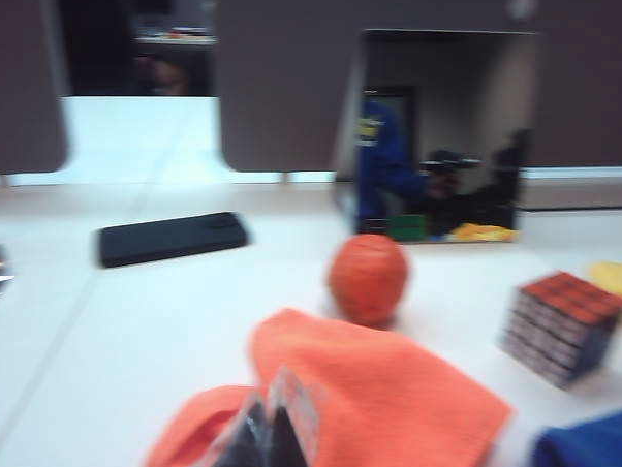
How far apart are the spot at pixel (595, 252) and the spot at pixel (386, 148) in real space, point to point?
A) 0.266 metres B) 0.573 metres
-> A
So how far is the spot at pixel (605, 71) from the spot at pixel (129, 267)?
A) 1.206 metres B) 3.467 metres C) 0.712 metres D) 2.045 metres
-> C
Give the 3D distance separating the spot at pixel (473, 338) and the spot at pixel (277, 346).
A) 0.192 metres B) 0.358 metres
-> A
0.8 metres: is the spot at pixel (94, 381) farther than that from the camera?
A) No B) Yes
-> A
